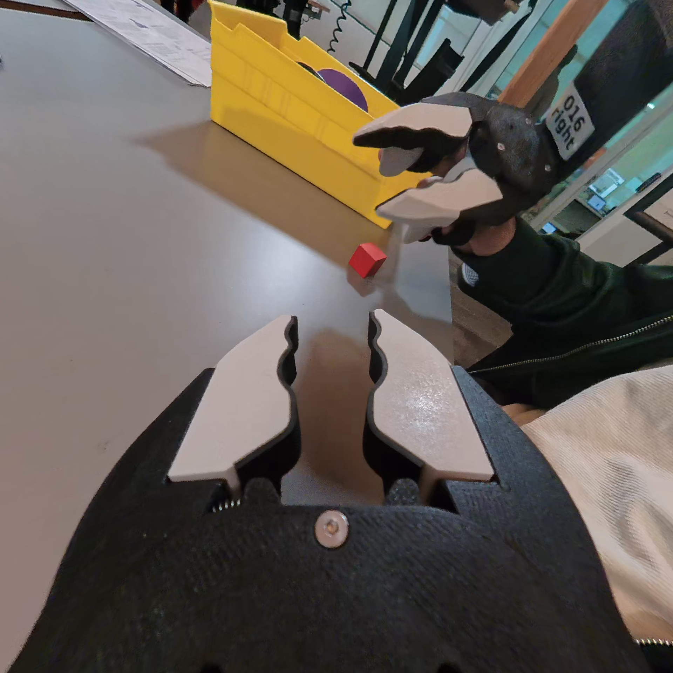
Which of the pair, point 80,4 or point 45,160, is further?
point 80,4

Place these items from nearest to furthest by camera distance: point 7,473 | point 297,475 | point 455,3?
point 7,473, point 297,475, point 455,3

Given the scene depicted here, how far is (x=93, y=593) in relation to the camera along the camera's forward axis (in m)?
0.046

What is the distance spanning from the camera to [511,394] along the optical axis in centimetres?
37.8

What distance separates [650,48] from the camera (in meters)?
0.143

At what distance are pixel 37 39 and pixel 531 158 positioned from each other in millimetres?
489

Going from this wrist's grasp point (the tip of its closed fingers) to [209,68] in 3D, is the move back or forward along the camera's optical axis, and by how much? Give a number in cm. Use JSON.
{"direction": "forward", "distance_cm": 31.2}

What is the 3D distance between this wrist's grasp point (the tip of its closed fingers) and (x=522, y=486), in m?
0.102

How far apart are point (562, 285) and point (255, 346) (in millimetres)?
355

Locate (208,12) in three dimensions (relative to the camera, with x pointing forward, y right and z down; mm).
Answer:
(2273, -1028, -2608)

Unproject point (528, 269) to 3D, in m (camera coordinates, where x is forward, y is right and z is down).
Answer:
(0.305, 0.208, -0.073)

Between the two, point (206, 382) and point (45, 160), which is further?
point (45, 160)

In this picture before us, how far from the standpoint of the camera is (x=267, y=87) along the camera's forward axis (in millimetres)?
312

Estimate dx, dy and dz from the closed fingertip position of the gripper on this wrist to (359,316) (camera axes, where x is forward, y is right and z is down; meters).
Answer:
(0.119, 0.023, -0.009)

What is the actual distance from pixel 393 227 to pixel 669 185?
72.0 cm

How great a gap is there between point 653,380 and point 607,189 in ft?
16.396

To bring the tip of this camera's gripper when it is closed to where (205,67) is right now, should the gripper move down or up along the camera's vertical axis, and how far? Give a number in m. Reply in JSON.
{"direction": "up", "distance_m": 0.422}

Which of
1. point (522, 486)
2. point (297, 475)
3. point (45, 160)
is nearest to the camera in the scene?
point (522, 486)

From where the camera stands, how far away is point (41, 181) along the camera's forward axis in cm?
19.2

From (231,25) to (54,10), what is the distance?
0.743ft

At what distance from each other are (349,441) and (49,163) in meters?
0.291

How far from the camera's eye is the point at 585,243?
8.137ft

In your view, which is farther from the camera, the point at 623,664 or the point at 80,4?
the point at 80,4

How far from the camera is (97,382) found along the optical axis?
139mm

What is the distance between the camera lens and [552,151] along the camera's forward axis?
0.214 m

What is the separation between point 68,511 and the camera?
0.110 metres

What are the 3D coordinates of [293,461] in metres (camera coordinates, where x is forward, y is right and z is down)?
(0.078, -0.012, 0.035)
